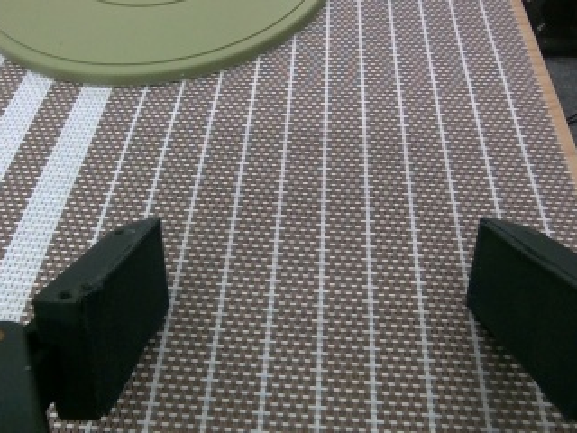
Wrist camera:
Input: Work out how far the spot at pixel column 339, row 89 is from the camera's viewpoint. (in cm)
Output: 14.0
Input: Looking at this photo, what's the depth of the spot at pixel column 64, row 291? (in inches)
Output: 2.4
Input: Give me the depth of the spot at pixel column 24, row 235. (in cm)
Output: 11.1
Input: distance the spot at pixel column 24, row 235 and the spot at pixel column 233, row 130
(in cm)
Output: 6.9
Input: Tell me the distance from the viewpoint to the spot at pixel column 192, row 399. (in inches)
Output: 3.6
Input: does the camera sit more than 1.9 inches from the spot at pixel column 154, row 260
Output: yes
